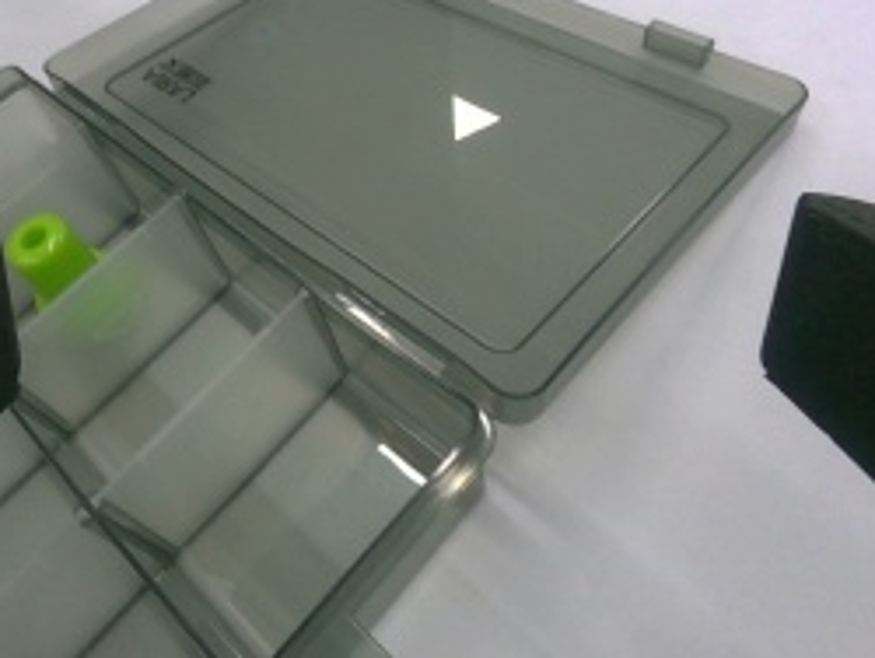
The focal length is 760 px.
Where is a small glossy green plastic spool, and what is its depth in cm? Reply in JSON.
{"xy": [50, 253], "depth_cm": 19.9}
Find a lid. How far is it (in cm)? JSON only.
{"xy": [467, 141], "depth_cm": 24.0}
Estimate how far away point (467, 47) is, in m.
0.27
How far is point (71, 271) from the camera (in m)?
0.20
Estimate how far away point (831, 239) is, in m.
0.07
